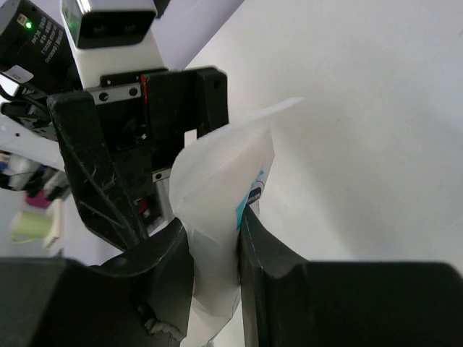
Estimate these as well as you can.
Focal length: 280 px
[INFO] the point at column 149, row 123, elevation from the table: 0.279 m
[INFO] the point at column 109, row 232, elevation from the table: 0.274 m
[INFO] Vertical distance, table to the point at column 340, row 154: 0.000 m
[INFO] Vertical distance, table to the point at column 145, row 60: 0.301 m
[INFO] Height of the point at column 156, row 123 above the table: 0.275 m
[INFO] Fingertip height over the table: 0.267 m
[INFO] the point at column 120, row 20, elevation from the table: 0.332 m
